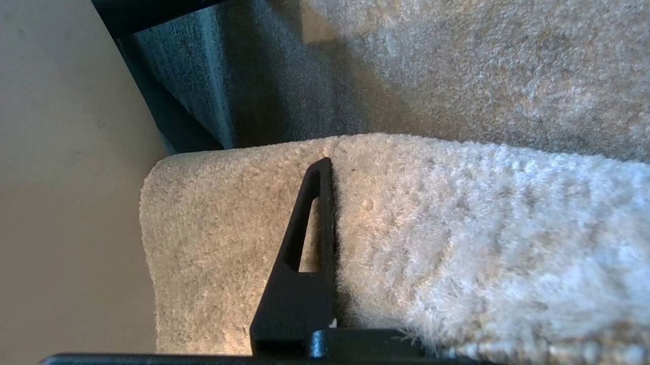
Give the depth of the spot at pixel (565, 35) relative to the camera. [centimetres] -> approx. 22.0 cm
